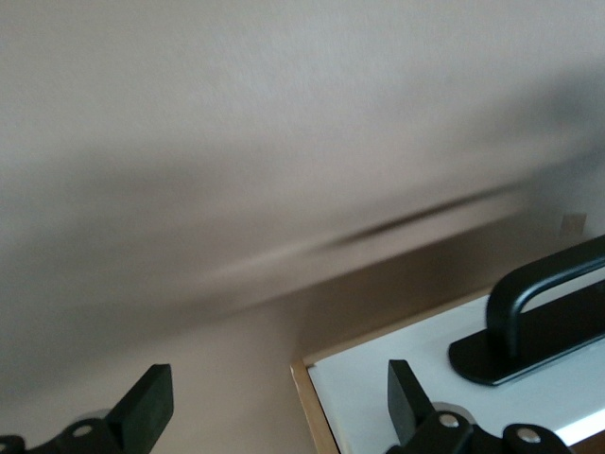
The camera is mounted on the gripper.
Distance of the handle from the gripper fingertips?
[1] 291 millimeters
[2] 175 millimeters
[2]

